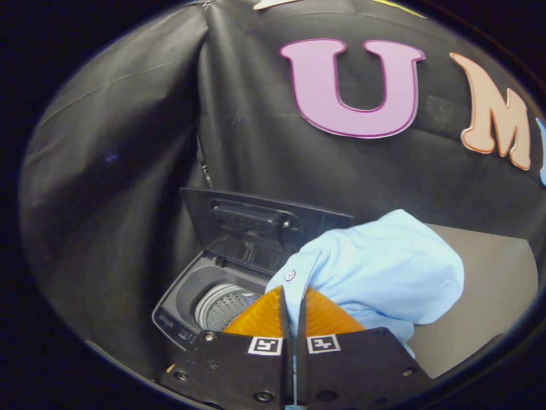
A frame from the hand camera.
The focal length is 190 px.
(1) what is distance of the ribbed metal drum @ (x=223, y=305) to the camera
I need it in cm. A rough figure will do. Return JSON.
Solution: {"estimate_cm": 43}
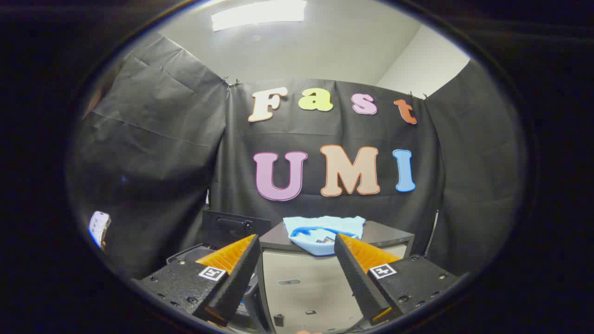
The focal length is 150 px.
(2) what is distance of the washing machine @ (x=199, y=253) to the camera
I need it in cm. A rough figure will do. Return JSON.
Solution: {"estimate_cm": 45}
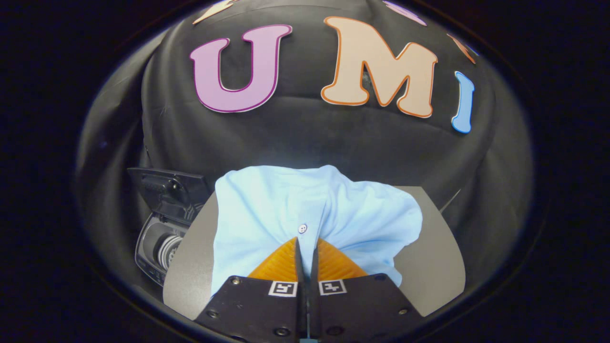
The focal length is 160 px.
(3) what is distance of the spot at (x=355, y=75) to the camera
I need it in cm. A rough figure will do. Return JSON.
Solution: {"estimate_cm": 25}
